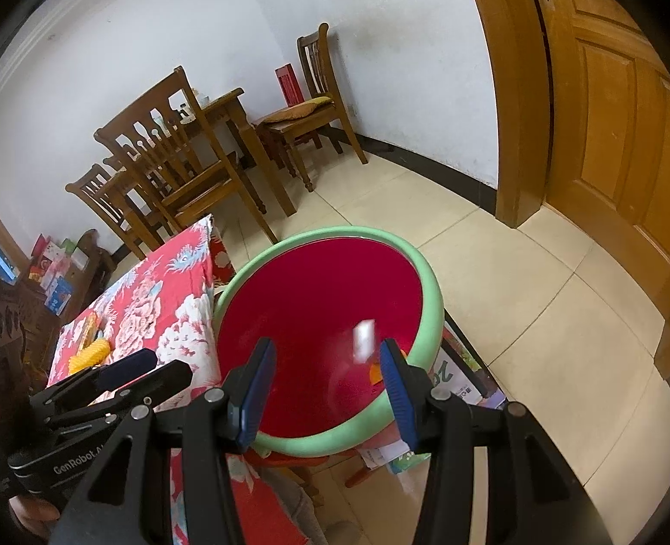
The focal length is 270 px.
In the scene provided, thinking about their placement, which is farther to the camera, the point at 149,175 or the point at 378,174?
the point at 378,174

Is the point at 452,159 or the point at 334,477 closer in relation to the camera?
the point at 334,477

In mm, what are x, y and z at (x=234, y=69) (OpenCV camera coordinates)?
(-874, -1805, 1699)

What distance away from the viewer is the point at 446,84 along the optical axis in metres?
0.750

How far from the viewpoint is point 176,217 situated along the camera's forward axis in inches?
38.49

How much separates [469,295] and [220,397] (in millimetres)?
834

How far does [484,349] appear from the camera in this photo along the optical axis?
633 mm

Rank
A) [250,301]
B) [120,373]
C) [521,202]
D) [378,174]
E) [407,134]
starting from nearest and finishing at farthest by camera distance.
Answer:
[120,373] < [250,301] < [521,202] < [407,134] < [378,174]

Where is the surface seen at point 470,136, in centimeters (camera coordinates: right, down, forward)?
(52.8, -52.9, 83.0)

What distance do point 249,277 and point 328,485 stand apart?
58.1 cm

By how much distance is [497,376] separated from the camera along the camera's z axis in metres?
0.568

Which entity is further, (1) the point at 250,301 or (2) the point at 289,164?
(2) the point at 289,164

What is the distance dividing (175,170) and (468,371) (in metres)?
1.138

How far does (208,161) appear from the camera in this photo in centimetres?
96.7

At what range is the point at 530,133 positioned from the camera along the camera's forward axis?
0.616 metres

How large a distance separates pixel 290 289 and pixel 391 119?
126.2cm

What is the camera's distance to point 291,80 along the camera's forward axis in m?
1.603

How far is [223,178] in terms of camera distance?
1009 mm

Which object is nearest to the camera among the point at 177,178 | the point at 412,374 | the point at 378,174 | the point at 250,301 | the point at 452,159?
the point at 412,374

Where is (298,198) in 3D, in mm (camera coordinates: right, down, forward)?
(-216, -442, 1533)

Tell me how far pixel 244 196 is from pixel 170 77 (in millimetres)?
629

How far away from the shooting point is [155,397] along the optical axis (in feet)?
0.367

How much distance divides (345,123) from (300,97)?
2.248ft
